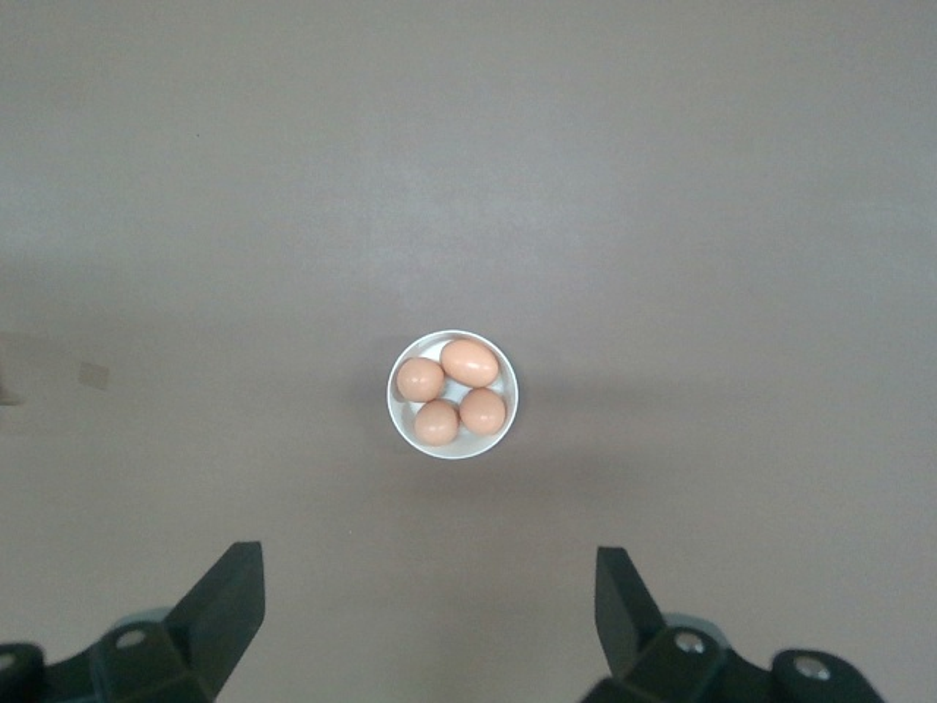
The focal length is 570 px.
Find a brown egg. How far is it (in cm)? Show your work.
Location: (470, 362)
Opposite edges: (443, 354), (498, 372)
Span in pixels = sqrt((498 - 443)**2 + (372 - 354)**2) = 58 px
Physical span ~ 5.4 cm
Depth = focal length * physical span / span in pixels = 570 * 5.4 / 58 = 53.1 cm
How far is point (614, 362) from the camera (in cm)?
55.8
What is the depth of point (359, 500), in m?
0.58
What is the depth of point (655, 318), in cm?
55.2
